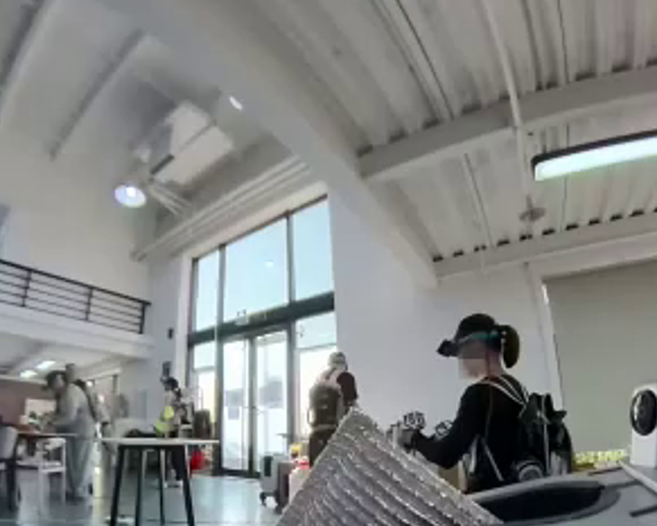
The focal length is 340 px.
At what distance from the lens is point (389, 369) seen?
12.251ft

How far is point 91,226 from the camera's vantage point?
20.121ft

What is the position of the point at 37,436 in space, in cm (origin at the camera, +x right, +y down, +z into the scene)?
(-262.4, 142.1, 209.5)

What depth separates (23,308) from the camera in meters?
4.363

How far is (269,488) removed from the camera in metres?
3.052

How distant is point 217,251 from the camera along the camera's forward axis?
6.656 m

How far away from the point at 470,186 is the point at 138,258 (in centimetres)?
675.8

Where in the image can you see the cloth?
(382, 486)

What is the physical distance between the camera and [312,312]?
491.6 centimetres

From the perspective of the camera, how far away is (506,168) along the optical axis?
8.606 feet

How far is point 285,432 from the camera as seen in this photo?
4.361m

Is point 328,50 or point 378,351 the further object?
point 378,351

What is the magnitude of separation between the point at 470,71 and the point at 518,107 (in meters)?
0.316

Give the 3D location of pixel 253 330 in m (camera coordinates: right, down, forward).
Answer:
(-1.202, 1.073, 5.354)

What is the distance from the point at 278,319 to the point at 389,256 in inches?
78.03

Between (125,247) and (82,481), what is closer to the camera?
(82,481)

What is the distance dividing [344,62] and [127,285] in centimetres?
662.5

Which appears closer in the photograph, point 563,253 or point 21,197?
point 563,253
